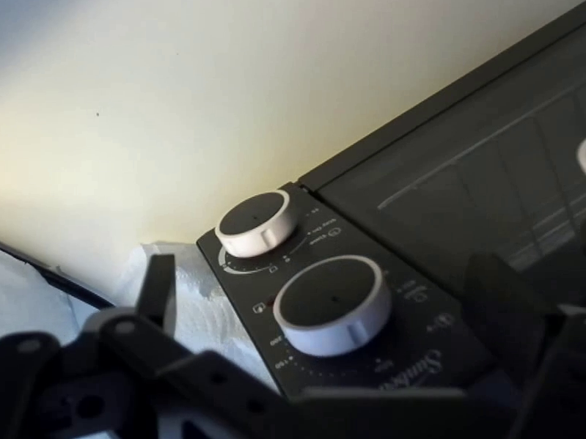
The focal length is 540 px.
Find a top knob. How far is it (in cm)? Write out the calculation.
Location: (257, 225)
Opposite edges: (222, 243), (291, 208)
Size in pixels = √((291 − 222)² + (243 − 208)²) = 77 px
True size ≈ 3.8 cm
Distance = focal length × true size / size in pixels = 540 × 3.8 / 77 = 26.6 cm
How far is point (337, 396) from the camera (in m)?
0.100
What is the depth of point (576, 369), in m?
0.094
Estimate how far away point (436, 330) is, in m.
0.178
